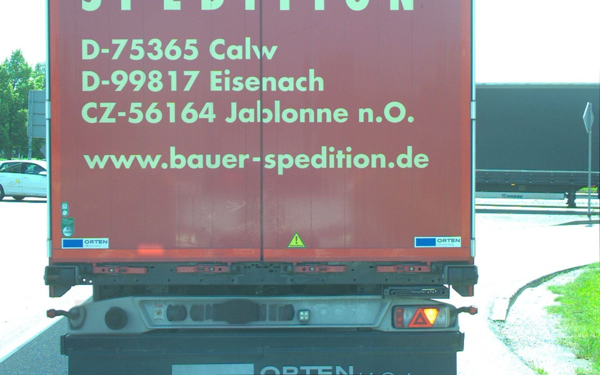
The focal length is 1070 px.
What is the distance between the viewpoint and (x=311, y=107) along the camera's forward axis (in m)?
6.44

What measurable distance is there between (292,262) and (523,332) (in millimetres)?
4605

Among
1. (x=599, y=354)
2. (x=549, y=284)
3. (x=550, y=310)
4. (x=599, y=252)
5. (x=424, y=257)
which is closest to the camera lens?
(x=424, y=257)

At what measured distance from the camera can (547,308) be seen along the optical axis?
11.9 meters

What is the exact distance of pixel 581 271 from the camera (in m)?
15.8

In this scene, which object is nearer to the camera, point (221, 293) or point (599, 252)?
point (221, 293)

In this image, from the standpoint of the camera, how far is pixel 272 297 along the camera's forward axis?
8.54 meters

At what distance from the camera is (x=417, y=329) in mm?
6501

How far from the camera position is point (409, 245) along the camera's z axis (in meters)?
6.63

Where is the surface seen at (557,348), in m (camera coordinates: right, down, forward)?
(2.30, 1.45, 9.47)

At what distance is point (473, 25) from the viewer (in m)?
6.27

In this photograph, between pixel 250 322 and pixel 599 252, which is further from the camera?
pixel 599 252

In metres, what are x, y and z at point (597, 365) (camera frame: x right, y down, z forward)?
(2.42, 1.46, 8.66)

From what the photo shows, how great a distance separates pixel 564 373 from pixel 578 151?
82.0 feet

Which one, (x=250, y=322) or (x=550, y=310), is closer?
(x=250, y=322)

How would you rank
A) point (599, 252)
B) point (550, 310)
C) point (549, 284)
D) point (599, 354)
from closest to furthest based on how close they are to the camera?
point (599, 354)
point (550, 310)
point (549, 284)
point (599, 252)

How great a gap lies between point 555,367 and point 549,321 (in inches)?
97.8

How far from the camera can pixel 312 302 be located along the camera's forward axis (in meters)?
8.48

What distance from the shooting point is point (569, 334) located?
1023 cm

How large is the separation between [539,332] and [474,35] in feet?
15.9

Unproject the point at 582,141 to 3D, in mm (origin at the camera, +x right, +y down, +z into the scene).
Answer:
(8593, -1273, 32274)

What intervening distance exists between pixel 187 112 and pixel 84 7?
85cm

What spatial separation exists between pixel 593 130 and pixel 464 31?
89.2 ft
